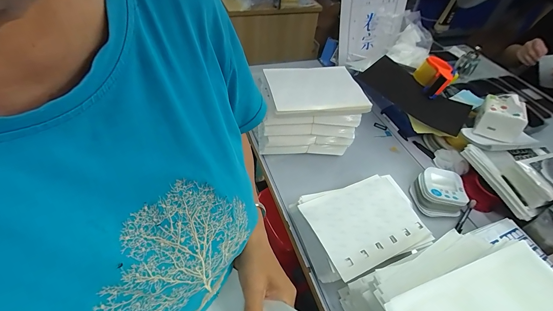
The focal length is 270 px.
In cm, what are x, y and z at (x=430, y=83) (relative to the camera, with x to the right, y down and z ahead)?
(42.6, -19.9, 76.3)

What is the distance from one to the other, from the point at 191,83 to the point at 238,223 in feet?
0.453

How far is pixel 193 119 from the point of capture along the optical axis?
0.233 m

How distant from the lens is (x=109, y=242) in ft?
0.616

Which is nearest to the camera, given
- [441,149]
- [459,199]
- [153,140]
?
[153,140]

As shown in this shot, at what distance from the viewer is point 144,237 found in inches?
8.23

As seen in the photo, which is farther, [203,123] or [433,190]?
[433,190]

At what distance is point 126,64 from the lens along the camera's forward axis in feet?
0.615

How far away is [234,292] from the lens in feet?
1.049

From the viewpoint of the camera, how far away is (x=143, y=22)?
19.6cm

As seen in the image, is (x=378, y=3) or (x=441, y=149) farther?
(x=378, y=3)

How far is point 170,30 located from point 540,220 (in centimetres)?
73.4

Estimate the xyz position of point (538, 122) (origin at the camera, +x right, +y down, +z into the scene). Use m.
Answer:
(0.793, -0.100, 0.837)

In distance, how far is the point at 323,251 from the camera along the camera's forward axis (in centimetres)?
51.0

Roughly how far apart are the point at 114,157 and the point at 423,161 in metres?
0.734

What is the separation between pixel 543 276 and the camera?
376 mm

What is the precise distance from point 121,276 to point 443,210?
64.4 cm

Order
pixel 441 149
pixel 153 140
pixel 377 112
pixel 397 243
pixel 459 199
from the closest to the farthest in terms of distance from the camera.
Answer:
1. pixel 153 140
2. pixel 397 243
3. pixel 459 199
4. pixel 441 149
5. pixel 377 112

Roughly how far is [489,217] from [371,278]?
404 mm

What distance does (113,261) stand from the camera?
18.8 centimetres

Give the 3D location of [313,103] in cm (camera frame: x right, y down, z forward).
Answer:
(8.0, -11.2, 59.0)

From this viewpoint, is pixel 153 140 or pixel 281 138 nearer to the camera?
pixel 153 140

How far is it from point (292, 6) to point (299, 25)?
0.099m
